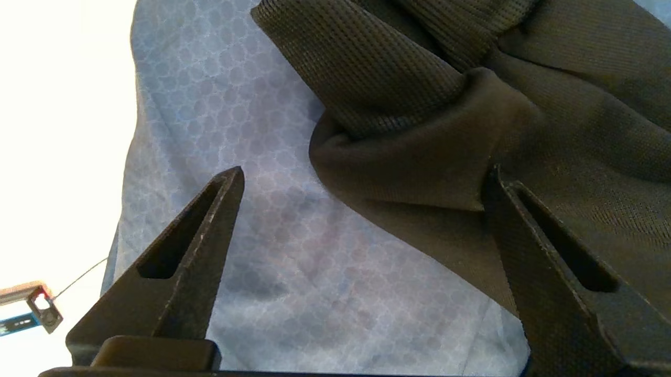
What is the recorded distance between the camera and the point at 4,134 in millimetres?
673

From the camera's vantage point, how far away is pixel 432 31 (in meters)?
0.13
